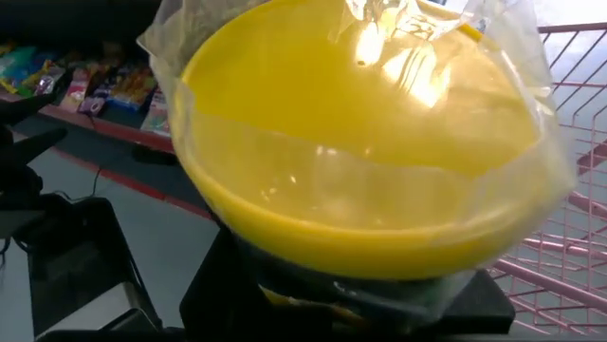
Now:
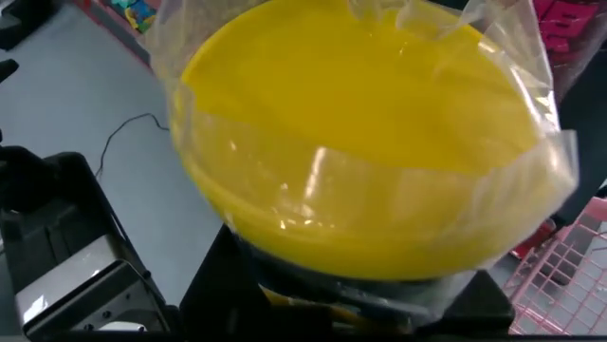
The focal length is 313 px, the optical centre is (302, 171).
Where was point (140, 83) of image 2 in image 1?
[45, 163]
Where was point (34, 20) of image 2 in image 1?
out of view
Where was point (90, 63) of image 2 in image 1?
out of view
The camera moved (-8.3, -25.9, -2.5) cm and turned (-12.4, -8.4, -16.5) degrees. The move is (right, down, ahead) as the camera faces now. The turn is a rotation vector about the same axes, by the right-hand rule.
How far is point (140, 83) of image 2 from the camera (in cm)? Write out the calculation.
Same point in image 1: (45, 163)
Lens distortion: small
Without the rotation = (45, 163) rotated by (12.4, 8.4, 16.5) degrees = (124, 35)
Disparity in y = 35 − 83 = -48 px
Pixels from centre = 35 − 171 = -136 px
Depth = (focal length × move down − pixels from centre × move ahead) ÷ disparity = (313 × (-25.9) − (-136) × (-2.5)) ÷ (-48) = (-8106.7 − 340) ÷ (-48) = -8446.7 ÷ (-48) = 176.0 cm
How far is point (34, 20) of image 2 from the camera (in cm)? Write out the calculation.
Same point in image 1: out of view, so can't triangulate
Depth by eye ≈ 233.1 cm
